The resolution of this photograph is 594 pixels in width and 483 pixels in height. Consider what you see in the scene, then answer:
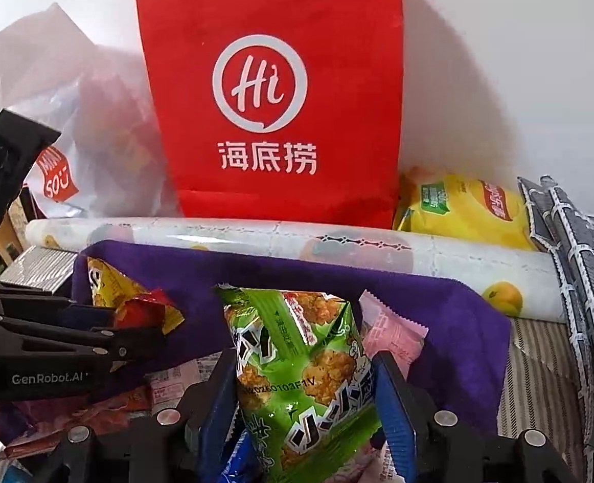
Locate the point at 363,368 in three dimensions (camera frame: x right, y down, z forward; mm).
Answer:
(24, 45, 104)

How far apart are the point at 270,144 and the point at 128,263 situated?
0.547ft

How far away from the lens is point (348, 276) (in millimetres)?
216

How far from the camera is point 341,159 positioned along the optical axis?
242mm

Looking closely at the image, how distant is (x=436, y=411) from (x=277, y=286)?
0.551 feet

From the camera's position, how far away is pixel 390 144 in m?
0.223

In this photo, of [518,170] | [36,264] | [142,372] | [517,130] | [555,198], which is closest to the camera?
[142,372]

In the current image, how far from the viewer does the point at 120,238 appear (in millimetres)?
275

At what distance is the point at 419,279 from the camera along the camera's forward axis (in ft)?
0.671

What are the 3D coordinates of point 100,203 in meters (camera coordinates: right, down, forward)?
(-0.227, -0.050, 0.314)

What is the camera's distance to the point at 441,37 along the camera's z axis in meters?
0.246

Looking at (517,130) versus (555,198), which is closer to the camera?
(555,198)

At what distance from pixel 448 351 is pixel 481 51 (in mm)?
290

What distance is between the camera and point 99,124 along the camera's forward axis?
27.8 cm

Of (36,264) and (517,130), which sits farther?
(36,264)

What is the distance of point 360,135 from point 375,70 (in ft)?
0.173

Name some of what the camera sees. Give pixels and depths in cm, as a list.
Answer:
- rolled printed sheet (301, 240): 23.8 cm
- green snack packet (301, 379): 9.6 cm
- yellow chip bag (463, 210): 26.1 cm
- red packet (142, 311): 17.1 cm
- red paper bag (274, 93): 22.8 cm

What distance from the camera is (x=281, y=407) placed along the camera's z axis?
0.092m
